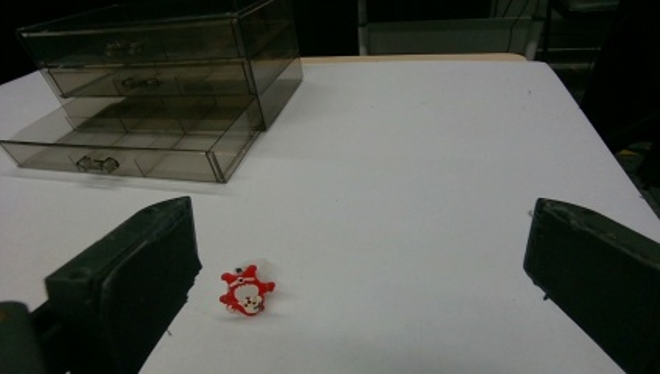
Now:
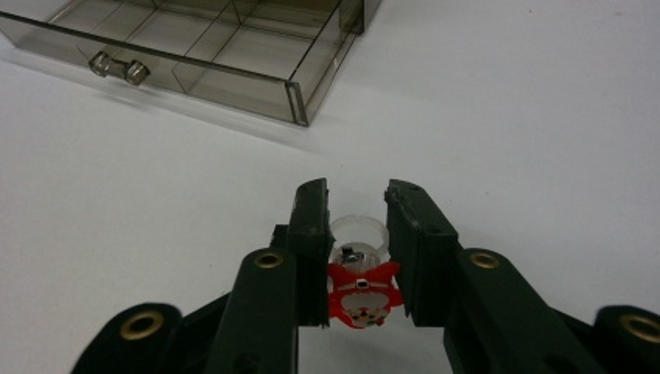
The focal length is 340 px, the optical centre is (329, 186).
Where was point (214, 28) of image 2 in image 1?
[165, 138]
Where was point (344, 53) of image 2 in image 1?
[252, 141]
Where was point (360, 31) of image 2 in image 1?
[263, 129]
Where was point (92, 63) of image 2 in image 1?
[78, 163]
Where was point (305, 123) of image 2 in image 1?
[224, 180]
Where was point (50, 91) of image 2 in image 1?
[43, 188]
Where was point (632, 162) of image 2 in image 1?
[424, 172]
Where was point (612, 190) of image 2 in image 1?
[411, 188]
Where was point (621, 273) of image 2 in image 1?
[412, 226]
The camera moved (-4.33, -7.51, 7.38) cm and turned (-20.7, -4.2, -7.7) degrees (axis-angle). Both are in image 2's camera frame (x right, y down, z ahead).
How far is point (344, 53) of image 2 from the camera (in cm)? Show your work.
Same point in image 1: (252, 141)
Lens distortion: small
Without the rotation = (252, 141) rotated by (20.7, 4.2, 7.7) degrees = (286, -5)
Disparity in x = 286 - 344 = -58 px
Pixels from centre = 286 - 329 = -43 px
Depth = (focal length * move right - pixels from centre * move ahead) / disparity = (340 * (-4.33) - (-43) * 7.38) / (-58) = (-1472.2 - (-317.34)) / (-58) = -1154.86 / (-58) = 19.9 cm
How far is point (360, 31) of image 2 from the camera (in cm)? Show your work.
Same point in image 1: (263, 129)
Lens distortion: small
Without the rotation = (263, 129) rotated by (20.7, 4.2, 7.7) degrees = (299, -18)
Disparity in x = 299 - 360 = -61 px
Pixels from centre = 299 - 329 = -30 px
Depth = (focal length * move right - pixels from centre * move ahead) / disparity = (340 * (-4.33) - (-30) * 7.38) / (-61) = (-1472.2 - (-221.4)) / (-61) = -1250.8 / (-61) = 20.5 cm
